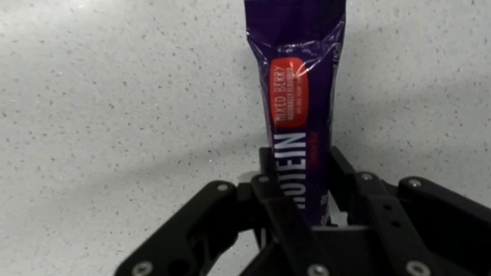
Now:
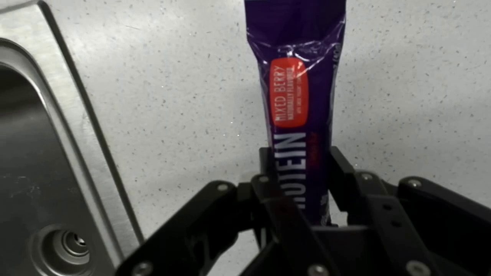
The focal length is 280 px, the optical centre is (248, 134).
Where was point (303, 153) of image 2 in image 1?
moved
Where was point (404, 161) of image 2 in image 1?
hidden
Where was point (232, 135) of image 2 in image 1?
[40, 119]
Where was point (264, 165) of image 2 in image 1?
on the gripper
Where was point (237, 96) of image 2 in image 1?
[38, 65]
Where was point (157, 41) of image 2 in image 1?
out of view
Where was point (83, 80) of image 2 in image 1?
out of view
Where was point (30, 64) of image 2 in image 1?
out of view
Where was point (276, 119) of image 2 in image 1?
moved
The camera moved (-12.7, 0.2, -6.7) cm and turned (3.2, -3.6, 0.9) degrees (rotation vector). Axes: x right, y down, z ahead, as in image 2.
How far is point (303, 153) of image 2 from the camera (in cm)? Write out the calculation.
Match in image 1: it moved, so can't triangulate
Depth: about 14.6 cm
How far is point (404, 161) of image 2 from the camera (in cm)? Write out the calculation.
Match in image 1: hidden, so can't triangulate
Depth: about 28.6 cm
